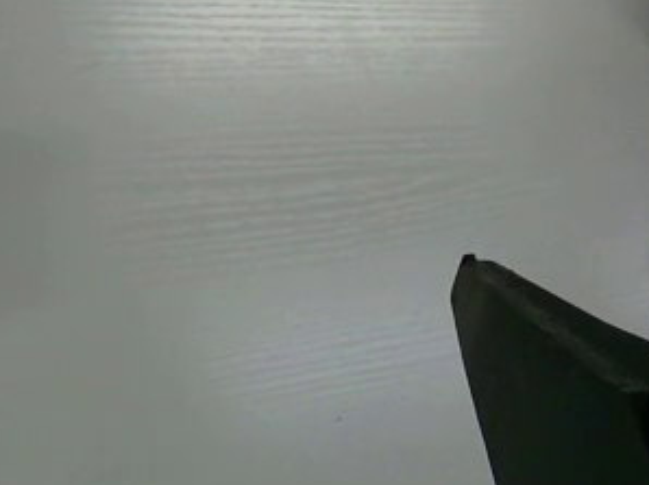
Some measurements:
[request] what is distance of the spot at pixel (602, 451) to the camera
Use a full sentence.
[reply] The picture puts the spot at pixel (602, 451) at a depth of 3.7 in.
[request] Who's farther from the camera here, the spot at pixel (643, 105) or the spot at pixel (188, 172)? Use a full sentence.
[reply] Measured from the camera, the farther of the spot at pixel (643, 105) and the spot at pixel (188, 172) is the spot at pixel (643, 105).
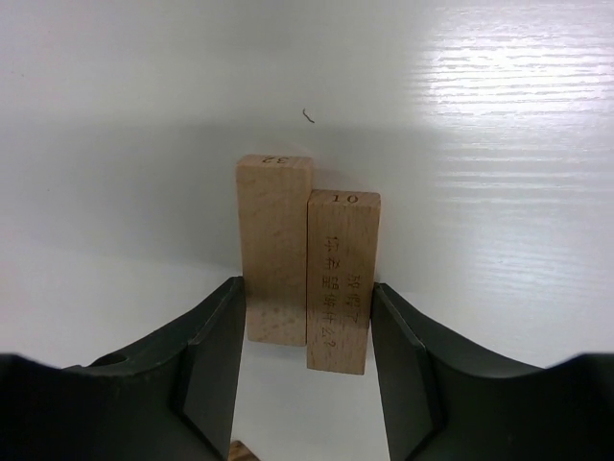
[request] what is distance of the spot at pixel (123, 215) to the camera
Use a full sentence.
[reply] The picture puts the spot at pixel (123, 215) at a depth of 6.1 in.
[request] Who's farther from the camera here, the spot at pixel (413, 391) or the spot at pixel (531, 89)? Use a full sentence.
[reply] Measured from the camera, the farther of the spot at pixel (413, 391) and the spot at pixel (531, 89) is the spot at pixel (531, 89).
